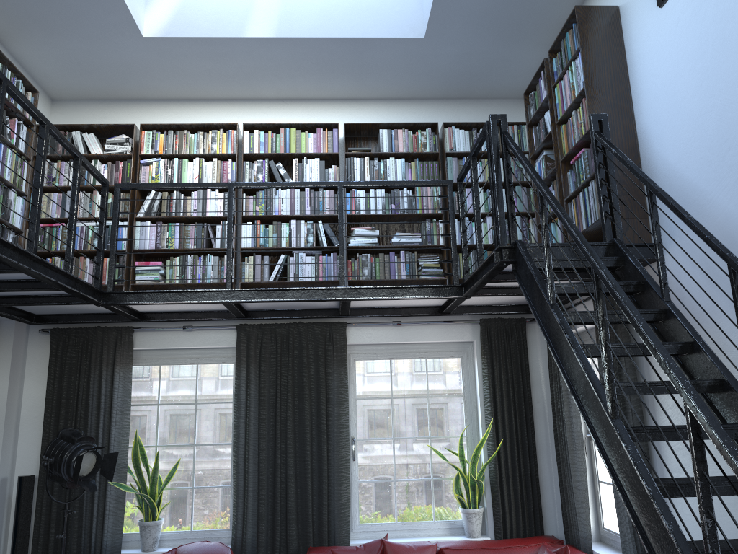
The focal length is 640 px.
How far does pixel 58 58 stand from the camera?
17.3 feet

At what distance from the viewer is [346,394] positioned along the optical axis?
5.37 meters

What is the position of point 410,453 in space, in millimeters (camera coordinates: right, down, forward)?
(356, 1734, 5487)

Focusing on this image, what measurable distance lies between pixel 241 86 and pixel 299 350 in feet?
8.02

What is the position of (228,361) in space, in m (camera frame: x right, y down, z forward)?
(-1.22, 0.96, 5.57)

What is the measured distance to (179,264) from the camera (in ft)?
17.7

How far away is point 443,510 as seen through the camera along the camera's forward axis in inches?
212

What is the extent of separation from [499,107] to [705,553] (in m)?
4.93

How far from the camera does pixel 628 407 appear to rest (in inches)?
154

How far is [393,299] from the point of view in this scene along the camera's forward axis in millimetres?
4722

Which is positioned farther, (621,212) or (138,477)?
(138,477)

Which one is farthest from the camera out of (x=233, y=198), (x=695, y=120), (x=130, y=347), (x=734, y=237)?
(x=130, y=347)

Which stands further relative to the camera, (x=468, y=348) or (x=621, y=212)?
(x=468, y=348)

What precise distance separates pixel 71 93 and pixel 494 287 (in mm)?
4185

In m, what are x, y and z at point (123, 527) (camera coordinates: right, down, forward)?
(-2.01, 2.26, 5.23)

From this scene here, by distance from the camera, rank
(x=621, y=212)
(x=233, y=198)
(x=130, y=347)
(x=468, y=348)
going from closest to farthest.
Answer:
(x=621, y=212) → (x=233, y=198) → (x=130, y=347) → (x=468, y=348)

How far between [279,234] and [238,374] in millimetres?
1234

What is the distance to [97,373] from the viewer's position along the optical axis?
17.3ft

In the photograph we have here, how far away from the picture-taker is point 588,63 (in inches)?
160

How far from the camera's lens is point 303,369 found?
535 cm

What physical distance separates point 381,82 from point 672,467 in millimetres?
3880

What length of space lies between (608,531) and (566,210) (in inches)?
95.5

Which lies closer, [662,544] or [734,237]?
[662,544]
